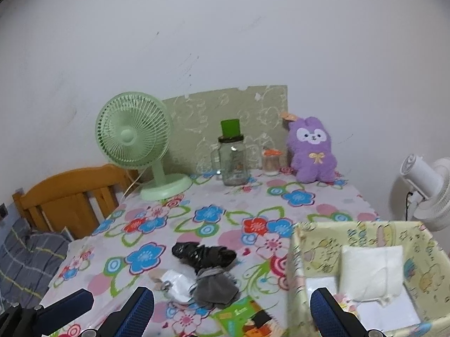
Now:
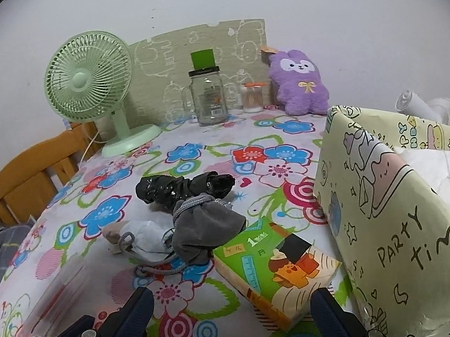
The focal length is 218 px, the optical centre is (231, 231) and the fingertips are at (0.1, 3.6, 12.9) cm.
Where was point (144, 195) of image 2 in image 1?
[177, 255]
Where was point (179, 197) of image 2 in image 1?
[200, 261]
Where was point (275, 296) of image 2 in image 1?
out of view
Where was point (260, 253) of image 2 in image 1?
[240, 319]
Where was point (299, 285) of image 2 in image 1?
out of view
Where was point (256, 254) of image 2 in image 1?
[237, 320]
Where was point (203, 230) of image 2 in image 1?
[212, 292]
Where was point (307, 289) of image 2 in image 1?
out of view
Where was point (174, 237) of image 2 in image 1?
[195, 291]
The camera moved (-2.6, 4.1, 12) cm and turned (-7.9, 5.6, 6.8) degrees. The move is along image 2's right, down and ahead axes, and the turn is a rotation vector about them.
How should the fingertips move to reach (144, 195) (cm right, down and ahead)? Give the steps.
In image 1: (177, 255)
Lens distortion: too large to triangulate
Estimated depth ≈ 20.6 cm
Right of the camera ≈ -8.8 cm
Down from the camera ≈ -3.6 cm
From the fingertips = (right, down, depth) - fingertips = (-8.8, -3.6, 20.6) - (0.1, 3.6, 12.9) = (-8.9, -7.2, 7.7) cm
Between the fingers? no
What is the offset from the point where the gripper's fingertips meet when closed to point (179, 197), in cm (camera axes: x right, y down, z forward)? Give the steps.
In image 1: (200, 261)
Lens distortion: small
With the camera's turn undone = (200, 261) rotated by (7.9, -5.6, -6.8) degrees = (180, 236)
Shift in y = 236 - 197 = 39 px
Pixels from centre = 236 - 231 = 5 px
Depth = (focal length * move down - pixels from centre * move ahead) / shift = (218 * 4.1 - 5 * 12) / 39 = (893.8 - 60) / 39 = 833.8 / 39 = 21.4 cm
Right of the camera ≈ -5.2 cm
Down from the camera ≈ -3.5 cm
From the fingertips = (right, down, depth) - fingertips = (-5.2, -3.5, 21.4) - (0.1, 3.6, 12.9) = (-5.3, -7.1, 8.5) cm
Between the fingers? no
